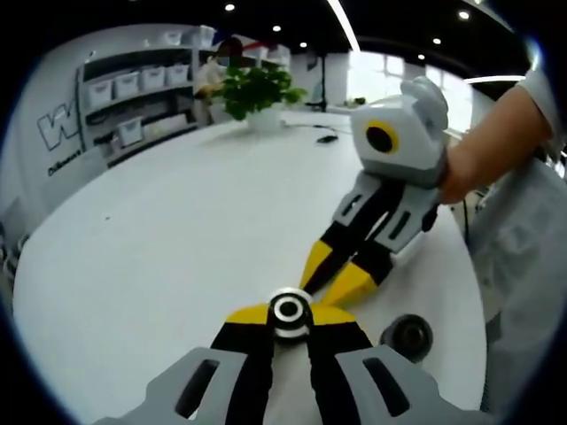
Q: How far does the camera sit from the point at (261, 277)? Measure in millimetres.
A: The camera is 167 mm from the point at (261, 277).
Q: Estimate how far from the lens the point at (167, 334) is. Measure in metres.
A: Roughly 0.111 m.
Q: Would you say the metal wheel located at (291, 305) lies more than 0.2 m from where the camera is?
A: No.
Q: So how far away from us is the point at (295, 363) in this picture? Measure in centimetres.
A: Depth: 10.3 cm.
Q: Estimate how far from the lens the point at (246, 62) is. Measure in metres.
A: Looks like 2.453 m.
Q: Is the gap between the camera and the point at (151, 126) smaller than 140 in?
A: Yes.
